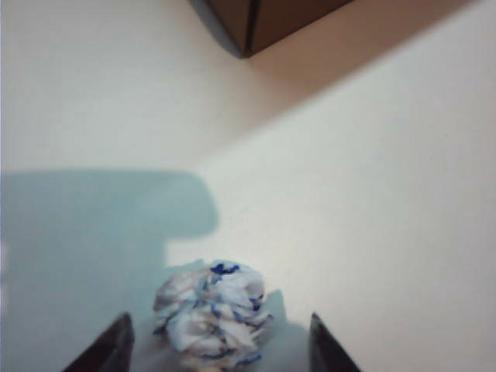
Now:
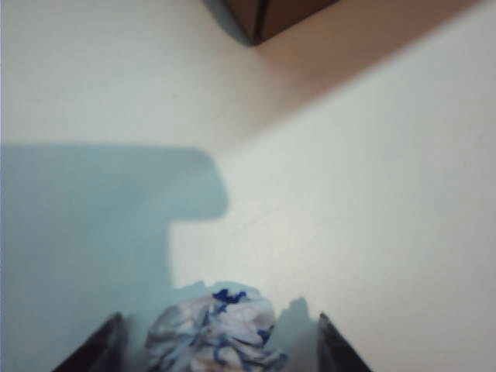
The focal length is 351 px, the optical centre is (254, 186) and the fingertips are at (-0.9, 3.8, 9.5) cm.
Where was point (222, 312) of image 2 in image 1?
[218, 281]
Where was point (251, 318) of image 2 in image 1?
[243, 285]
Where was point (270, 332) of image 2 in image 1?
[259, 301]
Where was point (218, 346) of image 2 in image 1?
[214, 305]
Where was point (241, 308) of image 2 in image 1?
[235, 277]
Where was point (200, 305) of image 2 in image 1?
[199, 275]
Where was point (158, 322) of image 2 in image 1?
[164, 287]
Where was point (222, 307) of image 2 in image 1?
[218, 278]
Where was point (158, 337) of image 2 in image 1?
[164, 299]
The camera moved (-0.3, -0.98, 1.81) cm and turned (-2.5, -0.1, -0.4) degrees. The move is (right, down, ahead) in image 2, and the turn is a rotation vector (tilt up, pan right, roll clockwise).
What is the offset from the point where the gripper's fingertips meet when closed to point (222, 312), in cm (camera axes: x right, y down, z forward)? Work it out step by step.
Same point in image 1: (218, 281)
Lens distortion: small
Without the rotation = (218, 281) rotated by (2.5, 0.1, 0.4) degrees = (218, 264)
Parallax in y = 264 − 312 = -48 px
Pixels from centre = 264 − 186 = 78 px
Depth = (focal length × move down − pixels from centre × move ahead) ÷ parallax = (351 × (-0.98) − 78 × 1.81) ÷ (-48) = (-343.98 − 141.18) ÷ (-48) = -485.16 ÷ (-48) = 10.1 cm
Right of the camera = (x − centre x) × depth ÷ focal length = (222 − 254) × 10.1 ÷ 351 = -0.9 cm
Down from the camera = (y − centre y) × depth ÷ focal length = (312 − 186) × 10.1 ÷ 351 = 3.6 cm
From the fingertips = (right, down, depth) − fingertips = (-0.9, 3.6, 10.1) − (-0.9, 3.8, 9.5) = (0.0, -0.2, 0.6) cm
If I closed now, would that point be between the fingertips? maybe
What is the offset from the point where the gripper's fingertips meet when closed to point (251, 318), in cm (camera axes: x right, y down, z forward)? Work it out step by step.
Same point in image 1: (243, 285)
Lens distortion: small
Without the rotation = (243, 285) rotated by (2.5, 0.1, 0.4) degrees = (243, 269)
Parallax in y = 269 − 318 = -49 px
Pixels from centre = 269 − 186 = 83 px
Depth = (focal length × move down − pixels from centre × move ahead) ÷ parallax = (351 × (-0.98) − 83 × 1.81) ÷ (-49) = (-343.98 − 150.23) ÷ (-49) = -494.21 ÷ (-49) = 10.1 cm
Right of the camera = (x − centre x) × depth ÷ focal length = (251 − 254) × 10.1 ÷ 351 = -0.1 cm
Down from the camera = (y − centre y) × depth ÷ focal length = (318 − 186) × 10.1 ÷ 351 = 3.8 cm
From the fingertips = (right, down, depth) − fingertips = (-0.1, 3.8, 10.1) − (-0.9, 3.8, 9.5) = (0.8, 0.0, 0.6) cm
If I closed now, would that point be between the fingertips? maybe
